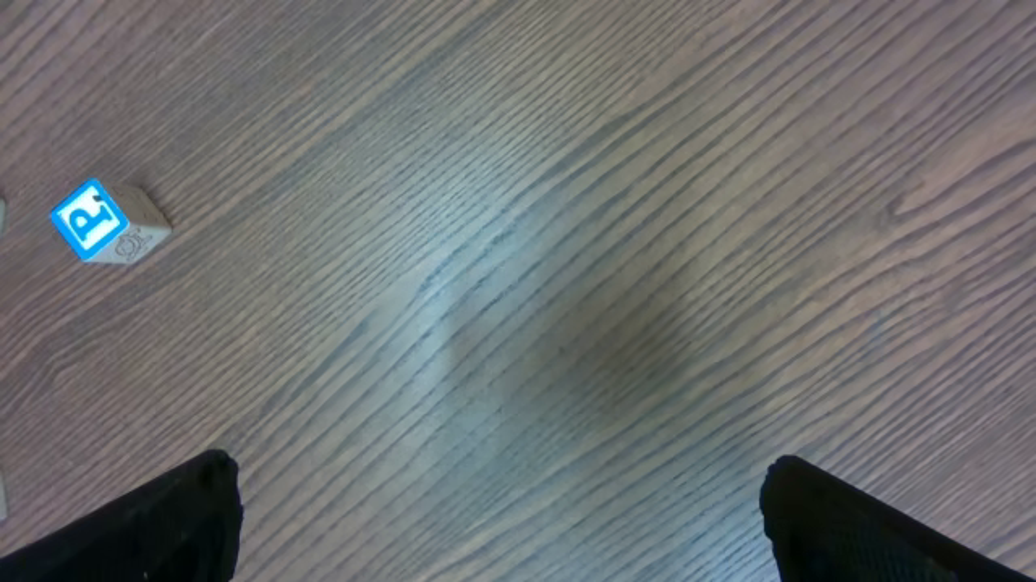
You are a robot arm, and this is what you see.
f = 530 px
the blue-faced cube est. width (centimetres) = 4.2
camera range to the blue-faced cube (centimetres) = 24.9
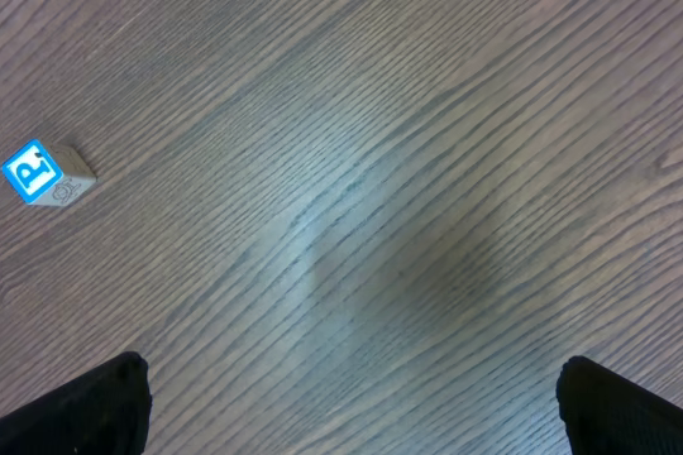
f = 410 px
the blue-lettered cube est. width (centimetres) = 4.1
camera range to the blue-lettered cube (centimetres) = 24.9
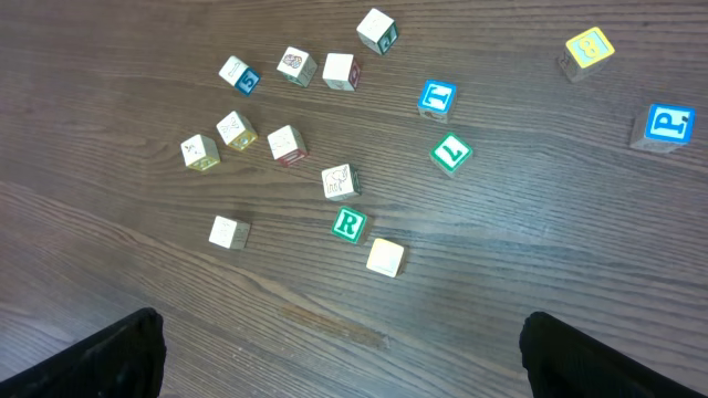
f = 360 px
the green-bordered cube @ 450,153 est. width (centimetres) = 2.8
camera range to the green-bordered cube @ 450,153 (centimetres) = 33.7
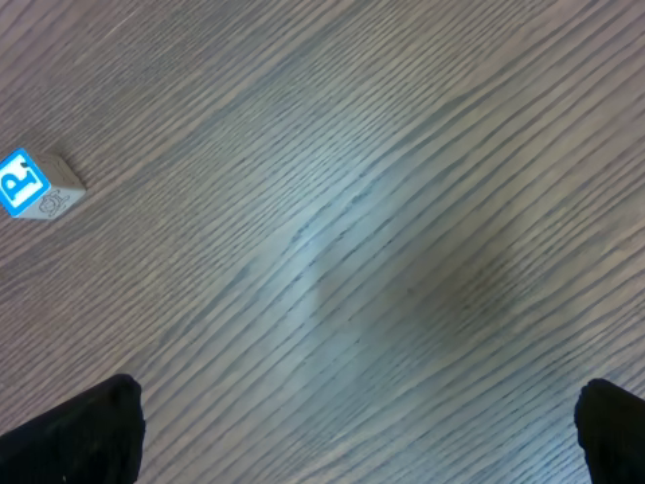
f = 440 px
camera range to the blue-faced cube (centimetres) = 24.9
